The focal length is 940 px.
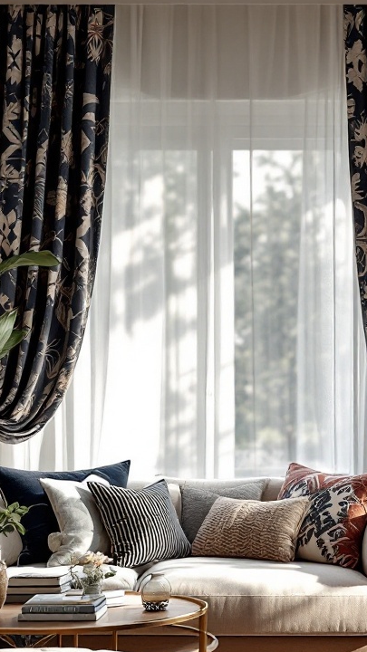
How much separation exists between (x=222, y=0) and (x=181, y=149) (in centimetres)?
77

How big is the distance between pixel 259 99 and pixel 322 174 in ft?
1.64

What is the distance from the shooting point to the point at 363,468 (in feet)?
15.3

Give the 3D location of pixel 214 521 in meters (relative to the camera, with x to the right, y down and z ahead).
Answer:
(0.13, 0.85, 4.06)

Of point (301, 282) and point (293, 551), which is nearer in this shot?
point (293, 551)

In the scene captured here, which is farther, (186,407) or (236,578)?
(186,407)

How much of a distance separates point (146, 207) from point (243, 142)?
598 millimetres

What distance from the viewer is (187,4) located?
190 inches

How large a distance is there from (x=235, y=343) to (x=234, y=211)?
677 millimetres

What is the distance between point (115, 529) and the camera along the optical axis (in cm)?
386

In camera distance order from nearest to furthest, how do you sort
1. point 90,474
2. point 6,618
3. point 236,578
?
point 6,618 → point 236,578 → point 90,474

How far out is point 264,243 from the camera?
4819mm

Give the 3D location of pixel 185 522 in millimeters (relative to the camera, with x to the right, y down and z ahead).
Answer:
(8, 890, 4240)

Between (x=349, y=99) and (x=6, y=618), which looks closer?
(x=6, y=618)

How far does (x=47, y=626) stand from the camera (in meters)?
2.66

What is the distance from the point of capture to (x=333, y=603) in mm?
3474

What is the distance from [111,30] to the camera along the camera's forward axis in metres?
4.83

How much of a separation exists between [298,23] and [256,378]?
5.97ft

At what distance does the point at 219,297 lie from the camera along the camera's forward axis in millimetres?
4775

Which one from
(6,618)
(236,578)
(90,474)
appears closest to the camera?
(6,618)

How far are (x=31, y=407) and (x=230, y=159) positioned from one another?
1.61m

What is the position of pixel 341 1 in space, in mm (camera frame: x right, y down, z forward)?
(795, -1635, 4814)

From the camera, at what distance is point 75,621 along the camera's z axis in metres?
2.71
